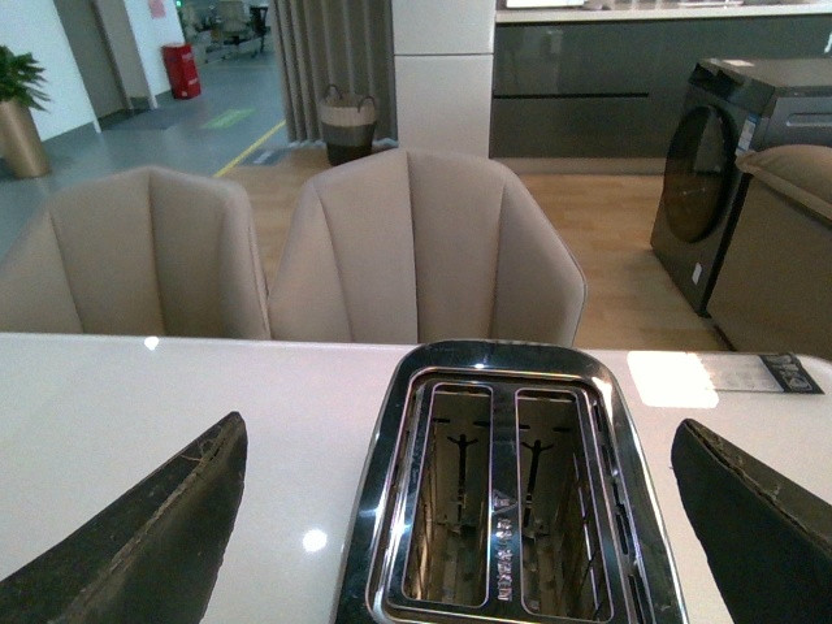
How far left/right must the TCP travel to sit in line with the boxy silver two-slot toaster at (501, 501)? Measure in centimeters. 3.6 cm right, approximately.
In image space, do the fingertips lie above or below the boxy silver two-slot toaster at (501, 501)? The fingertips appear above the boxy silver two-slot toaster at (501, 501) in the camera image.
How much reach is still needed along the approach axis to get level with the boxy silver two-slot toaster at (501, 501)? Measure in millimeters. Approx. 108 mm.
